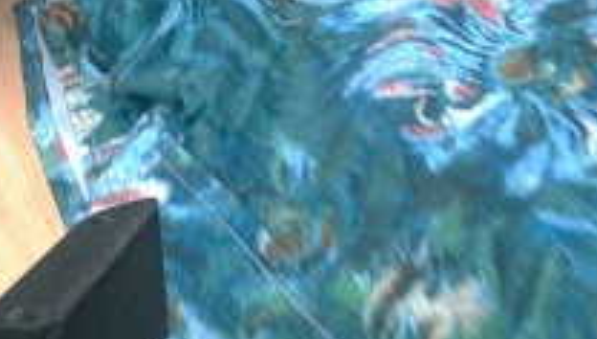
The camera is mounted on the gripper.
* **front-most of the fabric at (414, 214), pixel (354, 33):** The fabric at (414, 214).
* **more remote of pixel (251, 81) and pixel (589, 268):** Pixel (251, 81).
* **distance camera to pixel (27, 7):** 25.1 centimeters.
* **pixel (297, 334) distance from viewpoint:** 12.5 centimeters.
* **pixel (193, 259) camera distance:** 13.8 centimeters.
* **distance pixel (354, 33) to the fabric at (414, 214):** 7.6 centimeters.
